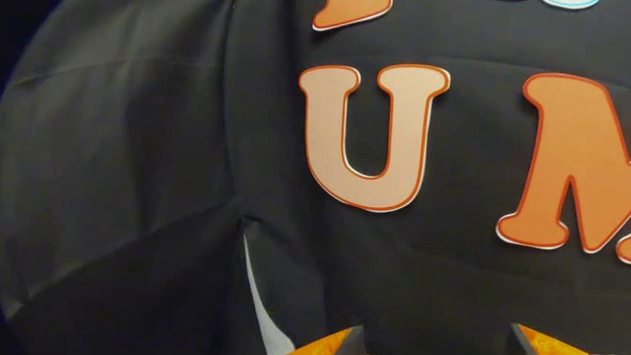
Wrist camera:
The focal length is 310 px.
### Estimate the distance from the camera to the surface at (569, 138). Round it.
Approximately 0.33 metres

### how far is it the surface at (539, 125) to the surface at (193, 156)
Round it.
Approximately 0.71 metres

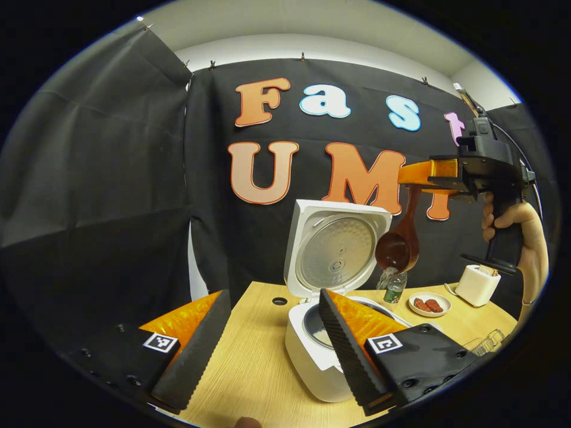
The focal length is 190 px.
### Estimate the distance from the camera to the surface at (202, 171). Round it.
Approximately 0.87 metres

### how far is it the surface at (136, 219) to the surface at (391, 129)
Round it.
Approximately 1.13 metres

